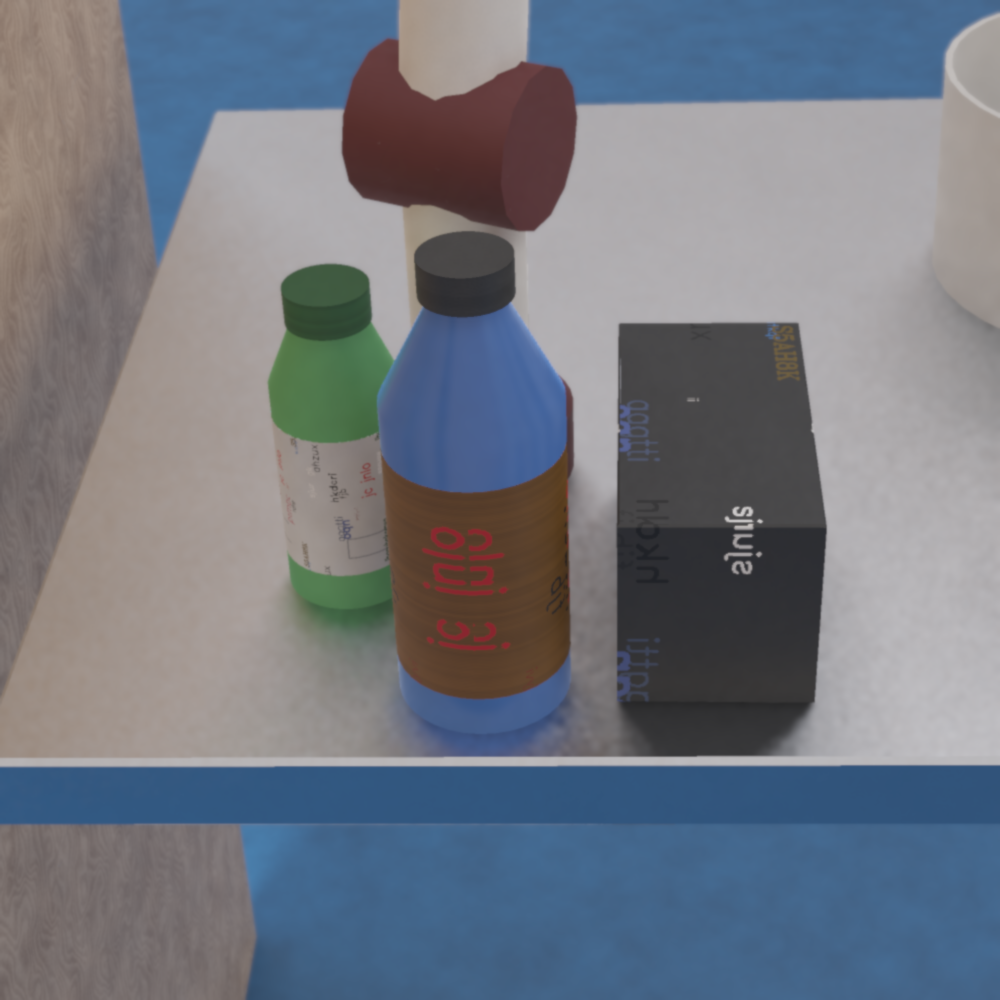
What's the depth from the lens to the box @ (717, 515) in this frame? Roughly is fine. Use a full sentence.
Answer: The distance between the lens and the box @ (717, 515) is 64 cm.
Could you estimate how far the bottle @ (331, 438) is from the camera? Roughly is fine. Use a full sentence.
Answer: The range from the camera to the bottle @ (331, 438) is 68 cm.
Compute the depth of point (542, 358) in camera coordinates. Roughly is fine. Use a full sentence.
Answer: From the viewpoint of this photo, point (542, 358) is 62 cm away.
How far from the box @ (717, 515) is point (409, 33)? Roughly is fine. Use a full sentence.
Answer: The 3D distance between point (409, 33) and the box @ (717, 515) comes to 20 cm.
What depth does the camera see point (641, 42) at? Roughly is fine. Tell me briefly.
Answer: In camera coordinates, point (641, 42) has a depth of 285 cm.
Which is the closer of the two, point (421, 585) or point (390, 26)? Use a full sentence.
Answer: Between point (421, 585) and point (390, 26), the one more in the foreground is point (421, 585).
